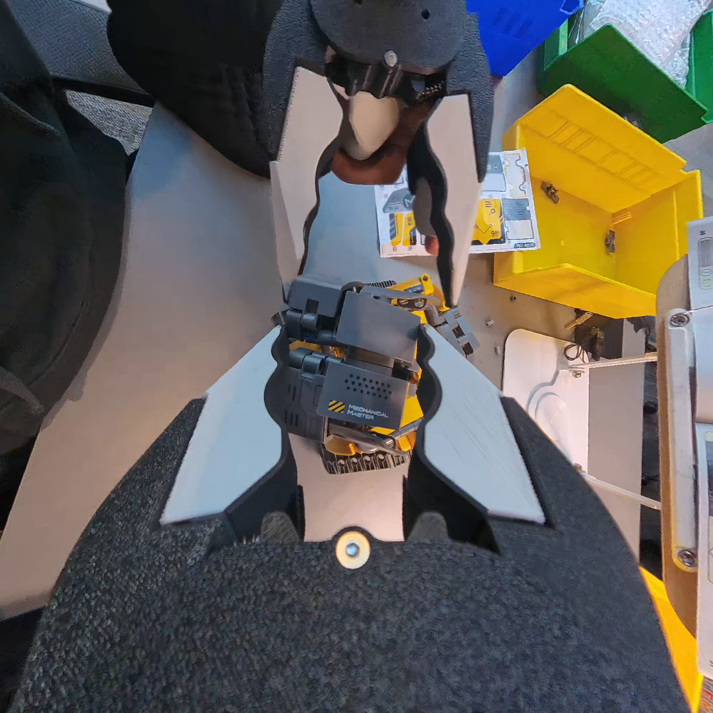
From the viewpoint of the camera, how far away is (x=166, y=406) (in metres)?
0.253

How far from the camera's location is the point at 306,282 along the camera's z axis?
13.8 centimetres

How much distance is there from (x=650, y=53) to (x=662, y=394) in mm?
521

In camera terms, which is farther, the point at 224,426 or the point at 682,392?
the point at 682,392

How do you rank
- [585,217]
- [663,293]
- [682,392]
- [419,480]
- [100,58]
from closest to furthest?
[419,480] < [682,392] < [663,293] < [100,58] < [585,217]

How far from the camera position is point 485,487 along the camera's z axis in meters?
0.066

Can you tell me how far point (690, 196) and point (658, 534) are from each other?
3.062 feet

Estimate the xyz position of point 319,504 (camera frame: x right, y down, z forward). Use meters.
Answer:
(-0.036, 0.145, 0.293)

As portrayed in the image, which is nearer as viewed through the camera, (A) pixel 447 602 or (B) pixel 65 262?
(A) pixel 447 602

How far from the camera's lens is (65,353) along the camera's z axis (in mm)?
209

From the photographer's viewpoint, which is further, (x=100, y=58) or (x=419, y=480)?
(x=100, y=58)

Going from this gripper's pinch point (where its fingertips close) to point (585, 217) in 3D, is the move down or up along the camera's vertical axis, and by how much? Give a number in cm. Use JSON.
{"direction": "up", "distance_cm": 21.1}

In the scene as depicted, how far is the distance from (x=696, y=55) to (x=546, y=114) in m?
0.432

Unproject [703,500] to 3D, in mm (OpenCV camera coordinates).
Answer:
(263, 109, 227)

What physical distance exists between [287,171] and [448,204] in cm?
8.1

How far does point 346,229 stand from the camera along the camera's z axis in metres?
0.329

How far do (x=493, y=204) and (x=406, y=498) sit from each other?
351mm

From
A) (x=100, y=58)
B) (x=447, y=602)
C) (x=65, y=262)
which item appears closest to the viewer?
(x=447, y=602)

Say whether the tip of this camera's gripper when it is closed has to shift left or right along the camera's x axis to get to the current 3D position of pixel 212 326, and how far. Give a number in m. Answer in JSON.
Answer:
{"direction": "left", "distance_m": 0.131}

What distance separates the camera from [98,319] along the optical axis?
229 millimetres

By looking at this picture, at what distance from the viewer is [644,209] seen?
1.557 ft

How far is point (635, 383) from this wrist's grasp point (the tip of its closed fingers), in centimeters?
58.6

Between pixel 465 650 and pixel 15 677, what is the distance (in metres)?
0.322

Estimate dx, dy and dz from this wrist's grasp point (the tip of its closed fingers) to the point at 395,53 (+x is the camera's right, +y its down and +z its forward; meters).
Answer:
(0.017, -0.120, -0.020)

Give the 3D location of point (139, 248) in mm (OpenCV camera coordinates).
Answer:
(-186, -92, 256)

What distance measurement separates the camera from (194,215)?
27.4 centimetres

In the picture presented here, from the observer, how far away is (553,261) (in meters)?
0.446
